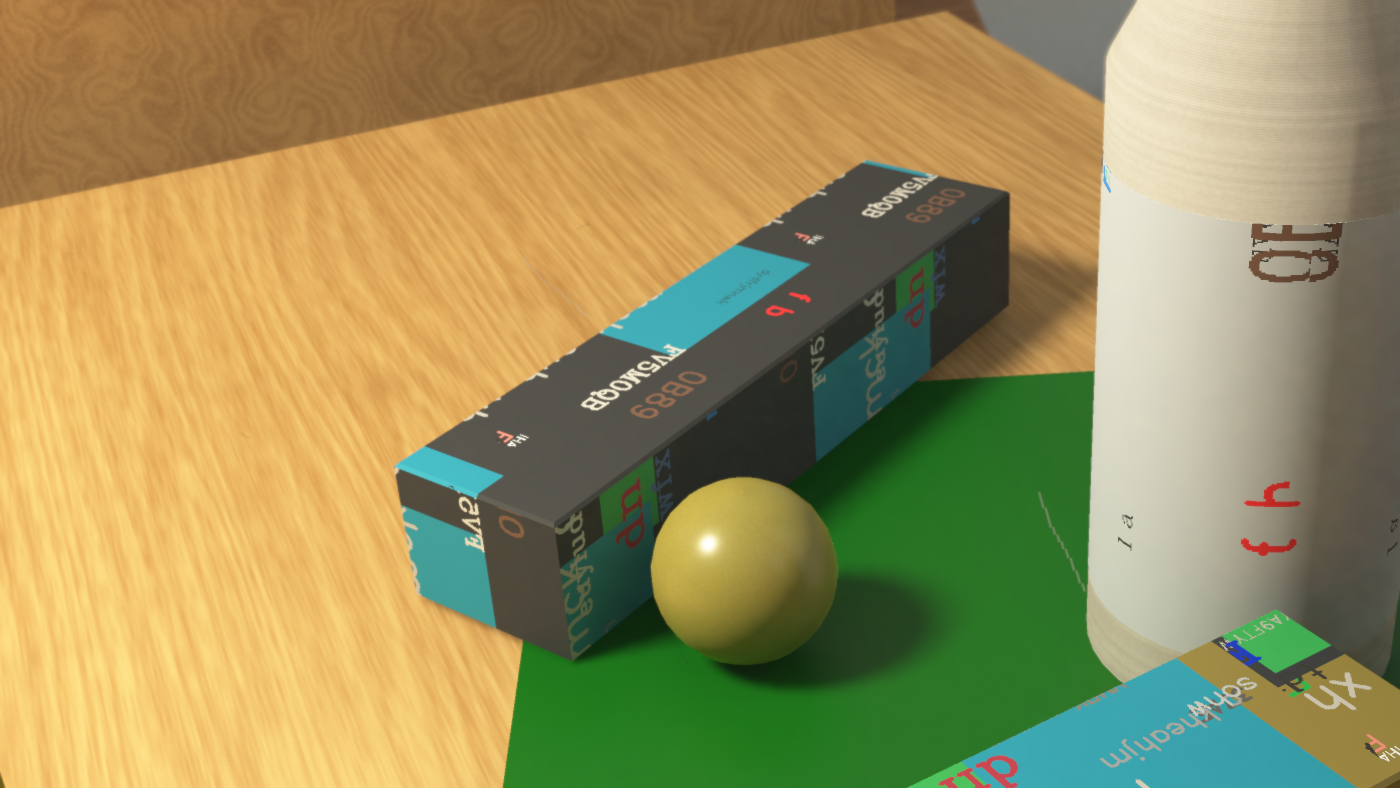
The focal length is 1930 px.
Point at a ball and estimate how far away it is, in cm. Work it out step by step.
Location: (744, 571)
Opposite edges: (744, 477), (744, 664)
Apparent span = 664 − 477 = 187 px
Actual span ≈ 3.9 cm
Distance from the camera = focal length × actual span ÷ apparent span = 1930 × 3.9 ÷ 187 = 40.3 cm
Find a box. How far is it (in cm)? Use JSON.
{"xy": [699, 400], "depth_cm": 44.4}
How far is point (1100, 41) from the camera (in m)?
2.803
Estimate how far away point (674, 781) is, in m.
0.386
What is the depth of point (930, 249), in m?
0.505
